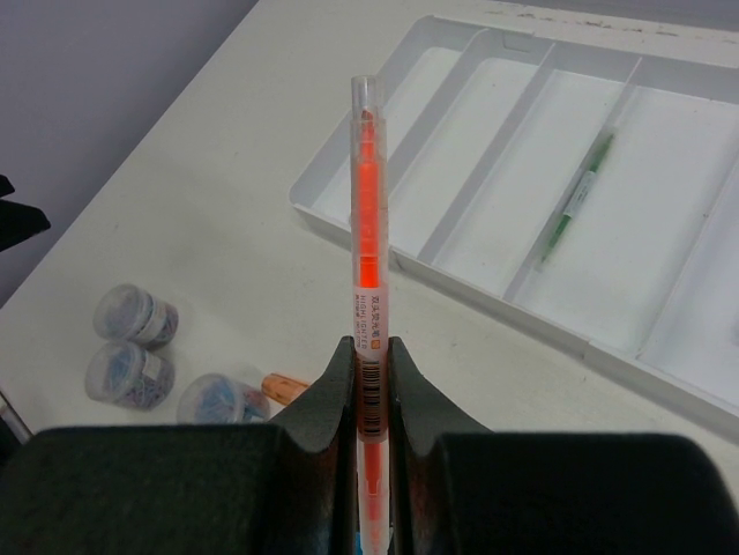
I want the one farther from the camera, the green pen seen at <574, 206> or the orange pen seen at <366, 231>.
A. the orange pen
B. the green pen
B.
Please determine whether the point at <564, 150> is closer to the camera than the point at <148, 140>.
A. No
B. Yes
B.
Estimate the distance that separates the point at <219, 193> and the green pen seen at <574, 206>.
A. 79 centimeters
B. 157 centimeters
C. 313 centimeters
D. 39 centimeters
D.
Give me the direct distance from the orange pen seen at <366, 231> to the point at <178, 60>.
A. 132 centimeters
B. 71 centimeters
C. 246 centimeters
B.
